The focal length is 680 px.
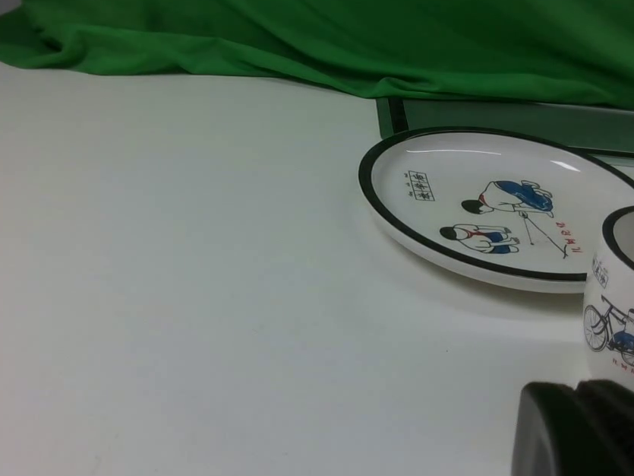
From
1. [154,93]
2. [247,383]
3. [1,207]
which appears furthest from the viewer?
[154,93]

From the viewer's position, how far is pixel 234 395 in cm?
30.1

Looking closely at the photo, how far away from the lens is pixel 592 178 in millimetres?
474

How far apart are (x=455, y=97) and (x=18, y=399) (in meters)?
0.445

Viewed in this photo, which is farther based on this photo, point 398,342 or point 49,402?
point 398,342

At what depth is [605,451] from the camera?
93mm

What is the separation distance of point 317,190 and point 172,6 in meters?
0.254

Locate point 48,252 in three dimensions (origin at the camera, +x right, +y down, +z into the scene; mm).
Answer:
(-147, 8, 375)

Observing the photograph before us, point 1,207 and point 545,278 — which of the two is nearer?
point 545,278

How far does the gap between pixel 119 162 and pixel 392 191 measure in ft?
0.609

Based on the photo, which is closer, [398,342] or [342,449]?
[342,449]

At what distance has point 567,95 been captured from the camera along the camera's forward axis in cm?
61.6

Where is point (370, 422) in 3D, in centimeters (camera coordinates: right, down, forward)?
(2.3, 8.0, 29.6)

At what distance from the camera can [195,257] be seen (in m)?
0.384

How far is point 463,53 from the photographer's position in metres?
0.613

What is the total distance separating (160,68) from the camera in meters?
0.598

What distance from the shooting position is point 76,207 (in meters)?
0.415

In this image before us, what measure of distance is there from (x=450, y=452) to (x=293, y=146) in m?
0.287

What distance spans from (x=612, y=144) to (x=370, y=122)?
0.642 feet

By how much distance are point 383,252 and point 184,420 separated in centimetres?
16.9

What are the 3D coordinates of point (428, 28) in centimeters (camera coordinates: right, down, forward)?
(9.7, -18.1, 60.3)

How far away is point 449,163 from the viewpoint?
0.491 metres

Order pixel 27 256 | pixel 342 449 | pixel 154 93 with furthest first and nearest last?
pixel 154 93 → pixel 27 256 → pixel 342 449
